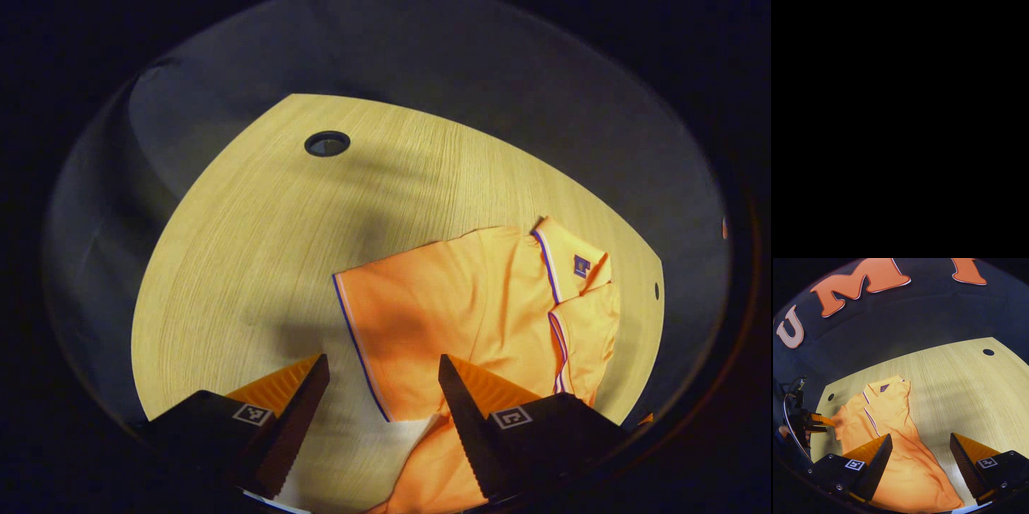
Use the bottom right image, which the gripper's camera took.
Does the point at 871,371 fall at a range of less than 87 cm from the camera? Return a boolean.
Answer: true
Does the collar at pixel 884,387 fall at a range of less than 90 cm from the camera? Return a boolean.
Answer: true
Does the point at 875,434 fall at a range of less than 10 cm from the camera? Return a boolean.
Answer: false
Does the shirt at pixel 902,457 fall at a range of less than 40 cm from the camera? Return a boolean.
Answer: true
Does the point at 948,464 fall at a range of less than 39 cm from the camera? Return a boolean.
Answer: true
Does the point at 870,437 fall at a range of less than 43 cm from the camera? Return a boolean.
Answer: true
